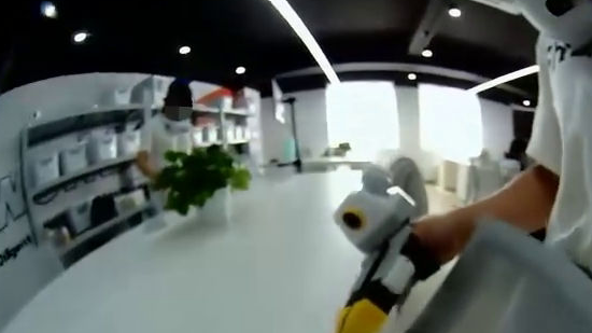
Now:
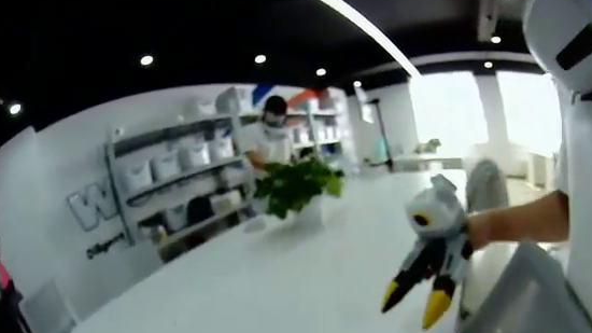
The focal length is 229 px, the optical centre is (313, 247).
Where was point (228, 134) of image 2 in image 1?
[139, 127]
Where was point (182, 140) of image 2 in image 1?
[93, 131]
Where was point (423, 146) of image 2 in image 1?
[332, 149]
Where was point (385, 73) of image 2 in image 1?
[305, 78]
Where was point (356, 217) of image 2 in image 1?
[263, 213]
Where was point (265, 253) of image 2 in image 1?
[164, 254]
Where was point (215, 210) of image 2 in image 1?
[119, 211]
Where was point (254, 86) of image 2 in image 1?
[172, 79]
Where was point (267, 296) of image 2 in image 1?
[167, 304]
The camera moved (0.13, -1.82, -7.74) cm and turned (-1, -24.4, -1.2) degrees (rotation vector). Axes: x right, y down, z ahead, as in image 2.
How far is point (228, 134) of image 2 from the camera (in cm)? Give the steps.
In image 1: (139, 127)
Lens distortion: too large to triangulate
Depth by eye ≈ 273.7 cm
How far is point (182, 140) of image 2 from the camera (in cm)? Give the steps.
In image 1: (93, 131)
Lens distortion: too large to triangulate
Depth by eye ≈ 226.4 cm
